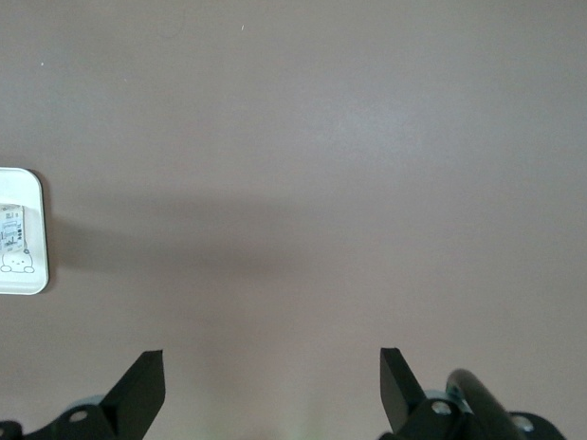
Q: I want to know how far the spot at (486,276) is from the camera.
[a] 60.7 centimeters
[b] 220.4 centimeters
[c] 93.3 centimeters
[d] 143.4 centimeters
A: a
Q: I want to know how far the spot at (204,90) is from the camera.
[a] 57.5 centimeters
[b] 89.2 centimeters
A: a
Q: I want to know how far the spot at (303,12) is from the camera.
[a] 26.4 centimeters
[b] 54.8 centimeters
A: b
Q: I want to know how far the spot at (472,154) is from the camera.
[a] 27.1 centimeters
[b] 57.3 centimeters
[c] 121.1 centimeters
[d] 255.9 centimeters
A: b
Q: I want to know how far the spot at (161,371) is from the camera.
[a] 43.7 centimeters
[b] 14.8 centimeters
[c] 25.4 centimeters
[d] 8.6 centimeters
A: b
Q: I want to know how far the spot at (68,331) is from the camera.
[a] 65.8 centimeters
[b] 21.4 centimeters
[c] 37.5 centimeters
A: a
